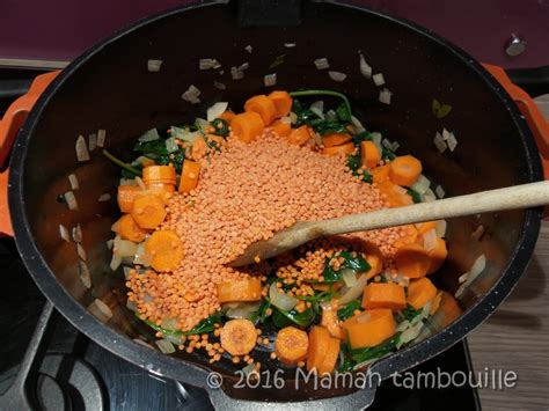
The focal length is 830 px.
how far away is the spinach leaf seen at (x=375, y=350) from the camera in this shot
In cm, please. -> About 46.4 centimetres
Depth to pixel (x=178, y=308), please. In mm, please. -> About 478 millimetres
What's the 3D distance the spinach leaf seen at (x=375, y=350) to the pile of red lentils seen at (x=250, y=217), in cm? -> About 10.5 centimetres
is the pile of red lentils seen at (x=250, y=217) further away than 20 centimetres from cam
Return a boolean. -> True
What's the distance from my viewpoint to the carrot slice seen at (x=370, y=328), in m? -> About 0.460 metres
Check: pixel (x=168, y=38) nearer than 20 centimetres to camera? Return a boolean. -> False
